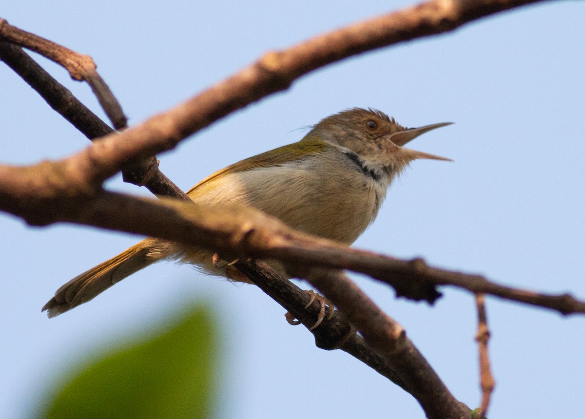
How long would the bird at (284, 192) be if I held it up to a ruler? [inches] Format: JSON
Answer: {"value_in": 4.8}
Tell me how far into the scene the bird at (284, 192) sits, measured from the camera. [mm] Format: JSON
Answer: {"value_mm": 262}
